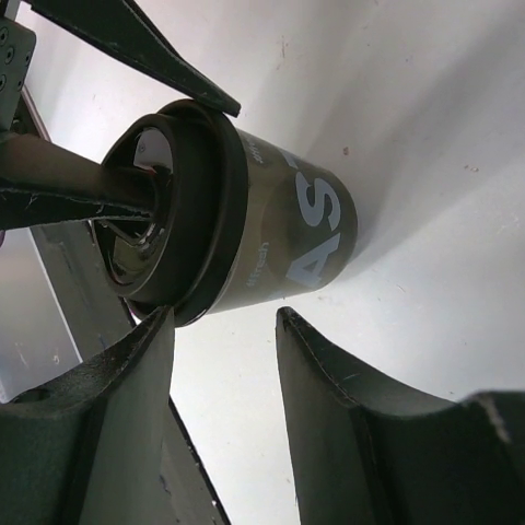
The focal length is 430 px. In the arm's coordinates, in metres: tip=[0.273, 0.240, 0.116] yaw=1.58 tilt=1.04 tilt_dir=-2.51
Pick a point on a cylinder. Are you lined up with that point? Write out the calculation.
Cylinder: at (253, 226)
Spot straight below the gripper: (365, 281)
Gap right in the picture ~ 0.005 m, after correcting for the viewing angle (in raw pixels, the point is left of the landing spot)
Gap up in the picture ~ 0.030 m
Picture right, in the arm's axes = (cos(yaw), sin(yaw)) = (cos(1.58), sin(1.58)) = (-0.009, 1.000)
Picture up, in the arm's axes = (-sin(yaw), cos(yaw)) = (-1.000, -0.009)
Move = gap right * picture right + gap up * picture up = 0.005 * (-0.009, 1.000) + 0.030 * (-1.000, -0.009) = (-0.030, 0.005) m
Goal = tip + move = (0.273, 0.240) + (-0.030, 0.005) = (0.243, 0.245) m
Distance to move = sqrt((-0.030)**2 + 0.005**2) = 0.030 m
Lined up (within 0.02 m)? 0.030 >= 0.02, so no
